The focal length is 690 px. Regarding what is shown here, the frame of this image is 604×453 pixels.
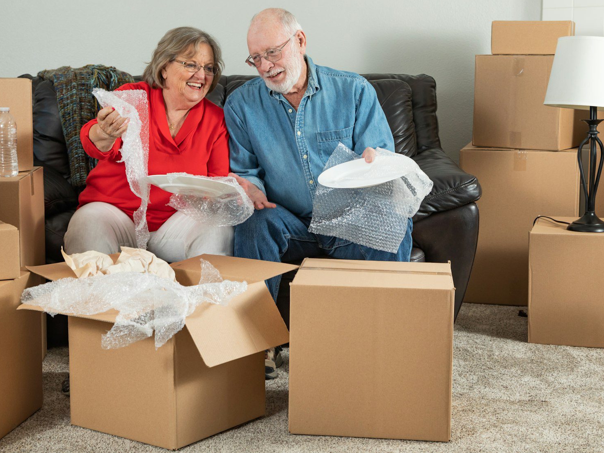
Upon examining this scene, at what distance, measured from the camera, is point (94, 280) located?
5.15 feet

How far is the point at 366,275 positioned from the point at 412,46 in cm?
182

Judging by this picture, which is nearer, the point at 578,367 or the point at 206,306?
the point at 206,306

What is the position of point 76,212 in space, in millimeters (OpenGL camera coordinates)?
(-701, 44, -2139)

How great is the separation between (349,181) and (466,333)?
861 millimetres

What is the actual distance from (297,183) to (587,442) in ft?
3.56

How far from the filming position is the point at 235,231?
217 centimetres

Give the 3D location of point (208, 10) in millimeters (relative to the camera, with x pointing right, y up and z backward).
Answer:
(-433, 995, -3199)

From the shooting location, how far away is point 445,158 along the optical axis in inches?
106

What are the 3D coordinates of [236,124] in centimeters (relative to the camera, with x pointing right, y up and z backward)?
(-21, 33, -224)

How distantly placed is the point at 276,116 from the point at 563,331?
1.19 meters

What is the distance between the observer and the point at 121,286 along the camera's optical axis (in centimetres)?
154

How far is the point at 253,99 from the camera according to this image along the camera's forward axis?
223 cm

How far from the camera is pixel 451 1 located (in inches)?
122

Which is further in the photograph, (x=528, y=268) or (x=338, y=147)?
(x=528, y=268)

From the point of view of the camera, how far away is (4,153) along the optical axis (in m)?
1.97

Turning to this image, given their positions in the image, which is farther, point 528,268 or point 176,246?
point 528,268

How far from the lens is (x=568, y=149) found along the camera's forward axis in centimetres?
279

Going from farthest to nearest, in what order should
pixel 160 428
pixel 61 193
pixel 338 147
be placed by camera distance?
pixel 61 193, pixel 338 147, pixel 160 428

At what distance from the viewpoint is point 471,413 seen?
1.75 metres

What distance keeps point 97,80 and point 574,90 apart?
169 centimetres

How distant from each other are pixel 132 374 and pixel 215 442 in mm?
246

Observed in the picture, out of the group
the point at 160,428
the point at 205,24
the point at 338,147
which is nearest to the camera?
the point at 160,428
